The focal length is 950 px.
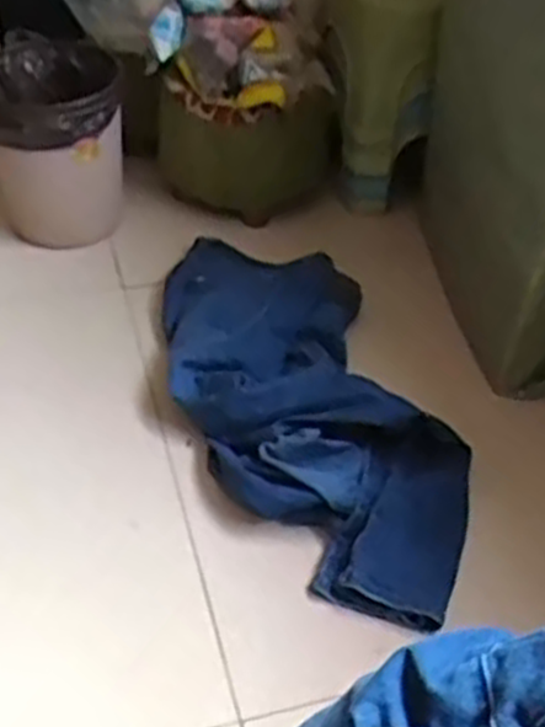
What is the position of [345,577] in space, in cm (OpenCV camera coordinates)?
(8.9, 26.3, 115.5)

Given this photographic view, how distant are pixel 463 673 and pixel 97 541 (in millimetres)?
861

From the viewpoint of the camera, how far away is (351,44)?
187.3 cm

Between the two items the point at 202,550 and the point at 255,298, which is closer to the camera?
the point at 202,550

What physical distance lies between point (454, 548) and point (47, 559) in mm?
521

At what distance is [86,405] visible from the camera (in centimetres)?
147.1

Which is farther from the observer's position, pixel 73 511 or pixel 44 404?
pixel 44 404

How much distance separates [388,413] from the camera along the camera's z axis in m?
1.297

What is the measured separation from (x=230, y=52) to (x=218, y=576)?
93.9 centimetres

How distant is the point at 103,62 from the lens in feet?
5.825

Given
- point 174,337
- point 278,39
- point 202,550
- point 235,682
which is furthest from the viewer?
point 278,39

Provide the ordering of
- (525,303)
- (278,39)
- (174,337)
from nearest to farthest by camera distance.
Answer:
(525,303), (174,337), (278,39)

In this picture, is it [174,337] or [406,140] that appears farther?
[406,140]

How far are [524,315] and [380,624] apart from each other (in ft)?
1.716

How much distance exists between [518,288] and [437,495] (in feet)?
1.118

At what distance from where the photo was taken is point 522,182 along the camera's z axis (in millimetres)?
1260

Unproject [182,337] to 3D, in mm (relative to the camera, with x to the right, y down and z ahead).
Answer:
(-140, -39, 1506)

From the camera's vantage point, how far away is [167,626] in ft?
3.776

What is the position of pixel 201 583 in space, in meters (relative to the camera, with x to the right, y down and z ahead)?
(-0.089, 0.275, 1.183)

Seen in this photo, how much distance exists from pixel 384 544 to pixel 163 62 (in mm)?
969

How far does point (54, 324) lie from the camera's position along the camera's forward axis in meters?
1.652

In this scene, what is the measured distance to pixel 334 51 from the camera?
191.0 centimetres

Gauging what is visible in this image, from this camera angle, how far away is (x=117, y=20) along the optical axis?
177.4 cm
